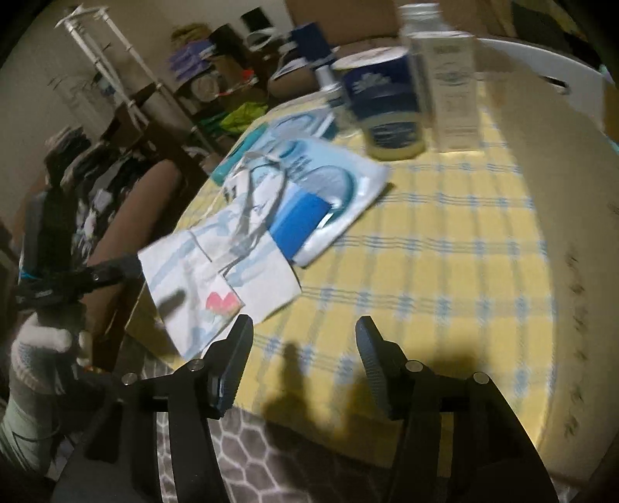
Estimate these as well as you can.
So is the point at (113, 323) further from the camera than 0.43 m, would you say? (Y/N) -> Y
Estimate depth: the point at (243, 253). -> approx. 0.214 m
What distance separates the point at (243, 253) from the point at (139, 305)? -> approx. 0.219 m
